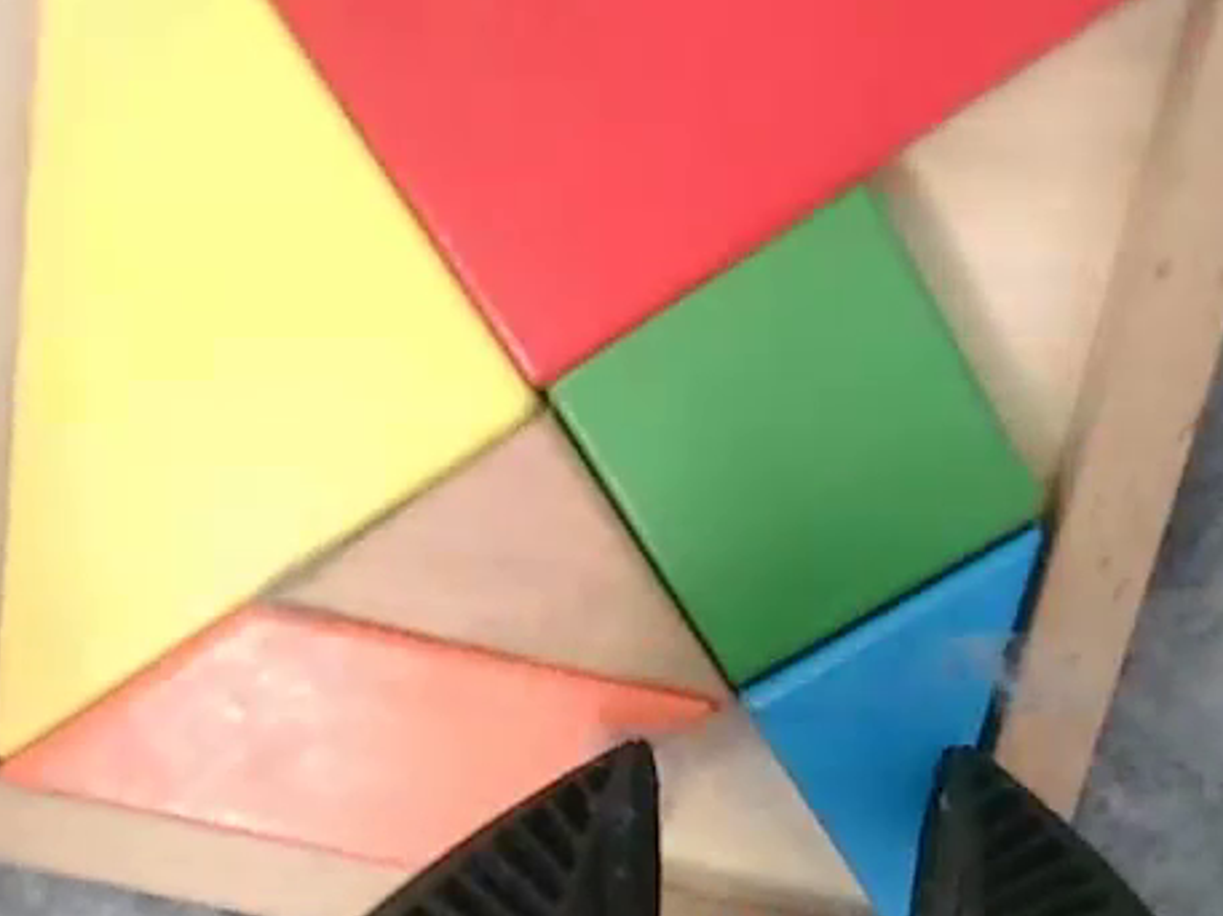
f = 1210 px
width of the green square: 0.04 meters
